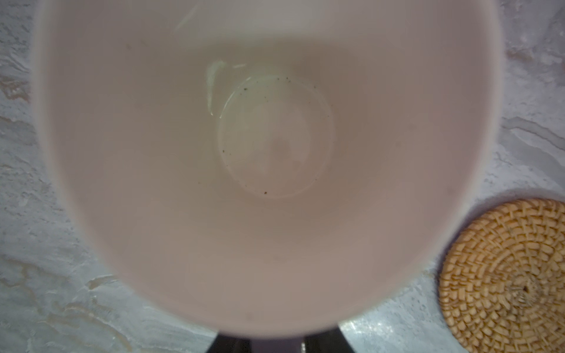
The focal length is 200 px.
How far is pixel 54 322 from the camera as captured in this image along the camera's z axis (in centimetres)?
13.6

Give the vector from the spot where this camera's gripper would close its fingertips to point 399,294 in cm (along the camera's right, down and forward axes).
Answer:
(8.0, 2.6, 3.8)

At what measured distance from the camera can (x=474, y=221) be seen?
12.6cm

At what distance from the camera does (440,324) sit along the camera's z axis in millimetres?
135

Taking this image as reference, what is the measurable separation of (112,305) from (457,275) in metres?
0.230

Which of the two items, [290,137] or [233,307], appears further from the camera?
[290,137]

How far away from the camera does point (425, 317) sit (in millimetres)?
135

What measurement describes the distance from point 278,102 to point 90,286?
0.560ft

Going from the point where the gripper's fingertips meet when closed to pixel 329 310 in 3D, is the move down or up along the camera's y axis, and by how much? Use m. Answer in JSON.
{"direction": "up", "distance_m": 0.019}

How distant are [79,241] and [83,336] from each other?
6.3 cm

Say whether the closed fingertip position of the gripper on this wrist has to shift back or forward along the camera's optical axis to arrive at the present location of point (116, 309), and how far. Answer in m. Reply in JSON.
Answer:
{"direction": "forward", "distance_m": 0.040}

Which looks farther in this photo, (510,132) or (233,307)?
(510,132)

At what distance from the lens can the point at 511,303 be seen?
0.422 feet

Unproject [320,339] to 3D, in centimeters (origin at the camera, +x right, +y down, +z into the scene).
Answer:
(1.2, 4.7, 6.0)

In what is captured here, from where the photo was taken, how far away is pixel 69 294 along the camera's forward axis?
0.134 meters

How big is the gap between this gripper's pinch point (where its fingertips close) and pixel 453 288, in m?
0.117

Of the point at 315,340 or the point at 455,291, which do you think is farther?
the point at 455,291

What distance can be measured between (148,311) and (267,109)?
0.150m

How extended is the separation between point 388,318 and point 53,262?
229 millimetres

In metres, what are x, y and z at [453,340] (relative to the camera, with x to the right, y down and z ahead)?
(0.119, 0.108, 0.136)

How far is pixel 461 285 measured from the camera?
0.128 metres

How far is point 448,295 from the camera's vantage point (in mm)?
128

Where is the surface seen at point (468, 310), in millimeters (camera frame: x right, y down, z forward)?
(122, 84, 129)

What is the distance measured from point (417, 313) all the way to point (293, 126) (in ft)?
0.475

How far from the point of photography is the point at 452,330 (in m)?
0.131
